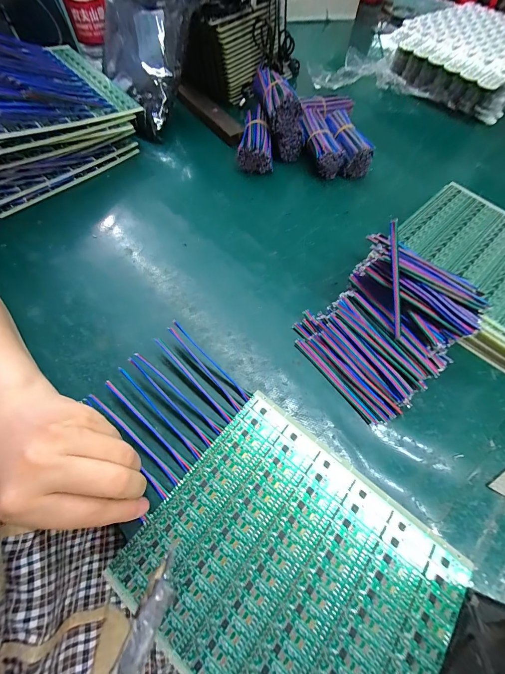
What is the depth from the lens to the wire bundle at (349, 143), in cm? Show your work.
Edge pixels: (341, 108), (361, 177)
Actual span across the line of sight ≈ 10.0 cm
Span in the image = √((361 - 341)² + (177 - 108)²) = 72 px
Focal length ≈ 280 px
Depth = focal length · actual span / span in the image = 280 · 10.0 / 72 = 38.9 cm
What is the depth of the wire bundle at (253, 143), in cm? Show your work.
Edge pixels: (255, 104), (259, 174)
Actual span across the line of sight ≈ 9.6 cm
Span in the image = √((259 - 255)² + (174 - 104)²) = 70 px
Depth = focal length · actual span / span in the image = 280 · 9.6 / 70 = 38.4 cm
